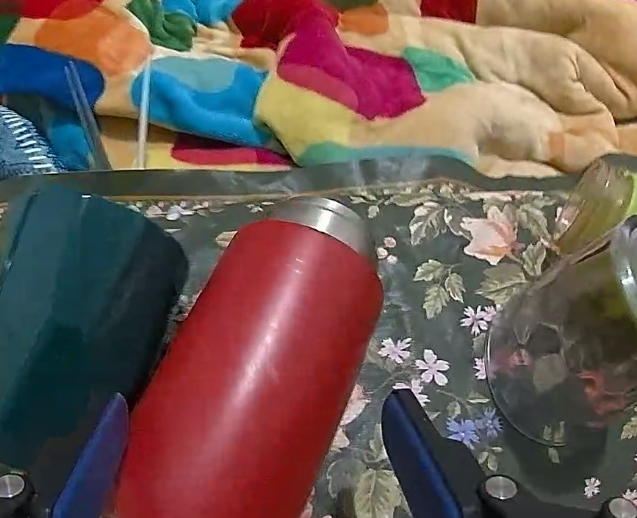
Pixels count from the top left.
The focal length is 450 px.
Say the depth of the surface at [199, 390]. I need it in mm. approx. 113 millimetres
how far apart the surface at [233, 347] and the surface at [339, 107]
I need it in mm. approx. 308 millimetres
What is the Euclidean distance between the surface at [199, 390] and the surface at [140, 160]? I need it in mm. approx. 283 millimetres
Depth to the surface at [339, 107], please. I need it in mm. approx. 382 millimetres
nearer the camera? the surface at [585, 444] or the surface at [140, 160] the surface at [585, 444]
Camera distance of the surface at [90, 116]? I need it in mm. approx. 321 millimetres
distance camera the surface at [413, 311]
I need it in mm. approx. 194 millimetres
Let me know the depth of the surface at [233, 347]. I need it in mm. approx. 121 millimetres
